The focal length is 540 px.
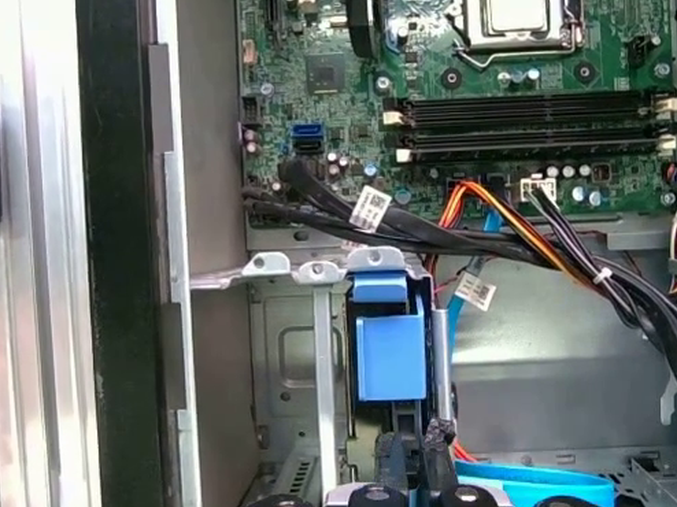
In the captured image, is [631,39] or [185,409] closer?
[185,409]

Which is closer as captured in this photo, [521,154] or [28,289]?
[521,154]

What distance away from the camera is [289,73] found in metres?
0.311

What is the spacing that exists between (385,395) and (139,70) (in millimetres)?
121

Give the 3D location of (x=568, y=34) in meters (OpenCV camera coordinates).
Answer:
(0.130, -0.124, 0.294)

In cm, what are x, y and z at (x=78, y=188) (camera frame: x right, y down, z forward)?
(-16.0, -4.0, 34.5)

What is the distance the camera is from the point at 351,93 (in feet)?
1.012

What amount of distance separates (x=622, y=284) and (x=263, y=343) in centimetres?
20.2

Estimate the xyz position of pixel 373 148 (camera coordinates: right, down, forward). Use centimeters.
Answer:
(2.0, -6.0, 30.7)

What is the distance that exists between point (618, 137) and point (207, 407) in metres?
0.252

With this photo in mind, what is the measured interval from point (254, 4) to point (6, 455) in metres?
0.317

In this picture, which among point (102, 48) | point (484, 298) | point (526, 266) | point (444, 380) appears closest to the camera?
point (102, 48)

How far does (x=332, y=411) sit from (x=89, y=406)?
0.765 feet

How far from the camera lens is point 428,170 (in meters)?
0.303

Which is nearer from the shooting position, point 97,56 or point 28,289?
point 97,56

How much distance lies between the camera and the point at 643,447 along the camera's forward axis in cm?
31.5

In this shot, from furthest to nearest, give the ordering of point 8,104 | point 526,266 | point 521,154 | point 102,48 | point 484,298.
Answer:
point 8,104, point 526,266, point 521,154, point 484,298, point 102,48

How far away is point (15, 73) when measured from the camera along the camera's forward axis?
34.5 centimetres

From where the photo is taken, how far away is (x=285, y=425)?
331 millimetres

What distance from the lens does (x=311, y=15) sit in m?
0.308

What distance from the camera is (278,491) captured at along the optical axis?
288 millimetres

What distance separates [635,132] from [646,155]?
19mm

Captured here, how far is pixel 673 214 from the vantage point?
0.982 ft
